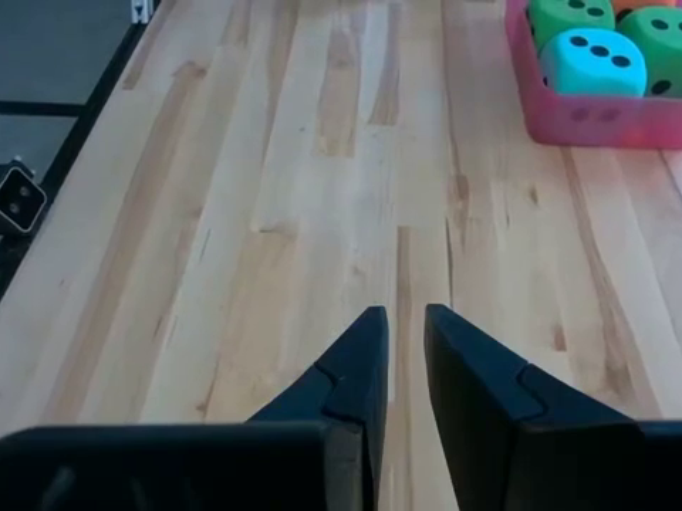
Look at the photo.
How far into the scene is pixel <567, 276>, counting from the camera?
14.9 inches
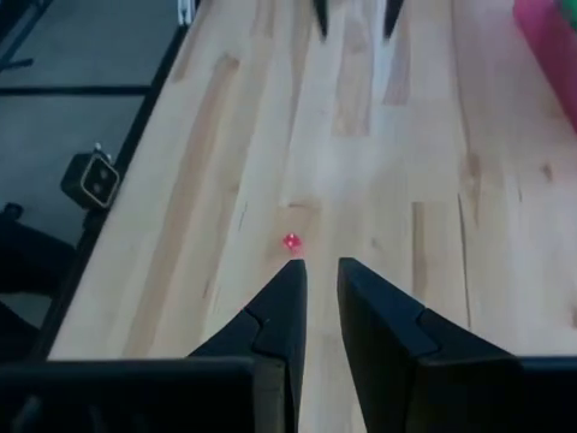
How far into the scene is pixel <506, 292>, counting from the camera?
12.8 inches
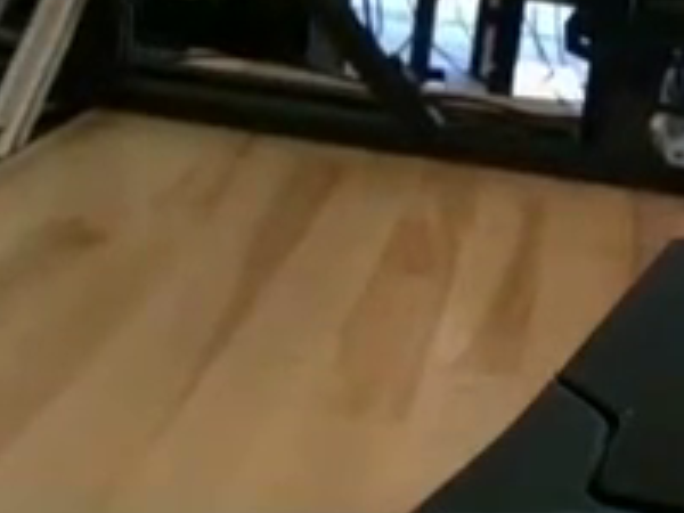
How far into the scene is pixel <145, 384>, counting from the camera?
19.4 inches
